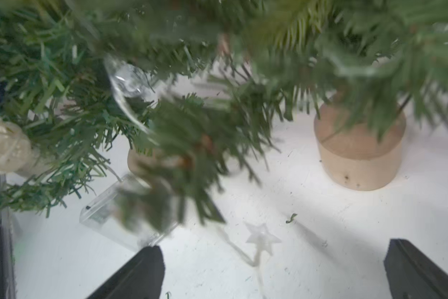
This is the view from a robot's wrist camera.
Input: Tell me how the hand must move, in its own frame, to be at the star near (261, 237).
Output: 0.006 meters to the right, 0.107 meters down, 0.092 meters forward
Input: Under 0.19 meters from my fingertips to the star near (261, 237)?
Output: yep
